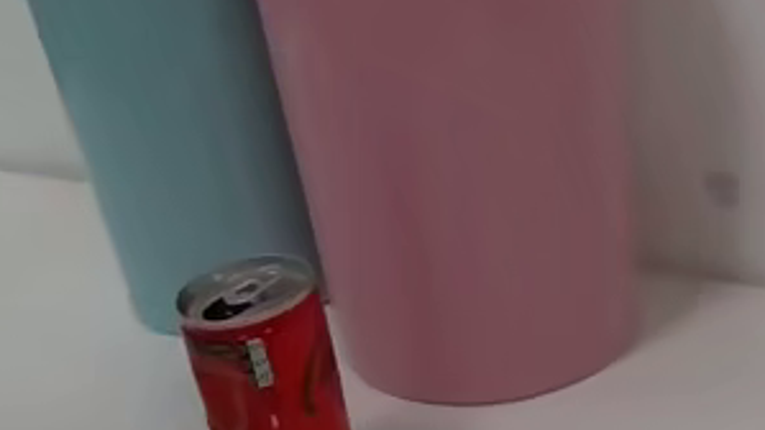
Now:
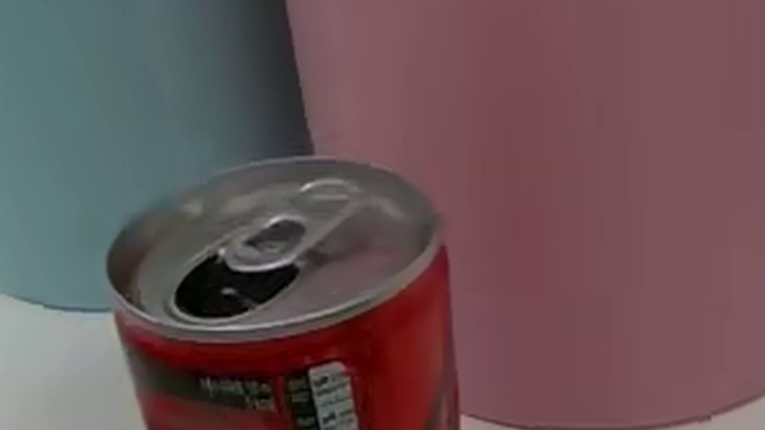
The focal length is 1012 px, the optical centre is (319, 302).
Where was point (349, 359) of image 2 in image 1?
[263, 337]
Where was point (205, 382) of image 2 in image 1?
[210, 346]
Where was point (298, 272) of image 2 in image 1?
[251, 304]
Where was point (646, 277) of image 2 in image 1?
[476, 315]
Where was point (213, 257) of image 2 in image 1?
[221, 298]
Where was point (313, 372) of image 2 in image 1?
[248, 342]
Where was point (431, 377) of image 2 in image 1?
[305, 349]
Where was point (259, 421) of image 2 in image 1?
[230, 363]
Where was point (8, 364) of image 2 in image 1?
[147, 366]
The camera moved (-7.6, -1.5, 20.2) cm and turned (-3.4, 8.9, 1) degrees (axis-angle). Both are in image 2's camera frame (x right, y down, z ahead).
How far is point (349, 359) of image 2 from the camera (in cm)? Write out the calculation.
Same point in image 1: (263, 337)
Lens distortion: small
Corrected for the turn = (263, 337) rotated by (3.4, -8.9, -1) degrees = (103, 279)
Shift in x = 103 - 349 = -246 px
Pixels from centre = 103 - 319 = -216 px
Depth = (focal length · move right - pixels from centre · move ahead) / shift = (1012 · (-7.6) - (-216) · 20.2) / (-246) = (-7691.2 - (-4363.2)) / (-246) = -3328 / (-246) = 13.5 cm
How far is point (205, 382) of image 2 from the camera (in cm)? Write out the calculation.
Same point in image 1: (210, 346)
Lens distortion: small
Corrected for the turn = (210, 346) rotated by (3.4, -8.9, -1) degrees = (47, 290)
Shift in x = 47 - 205 = -158 px
Pixels from centre = 47 - 319 = -272 px
Depth = (focal length · move right - pixels from centre · move ahead) / shift = (1012 · (-7.6) - (-272) · 20.2) / (-158) = (-7691.2 - (-5494.4)) / (-158) = -2196.8 / (-158) = 13.9 cm
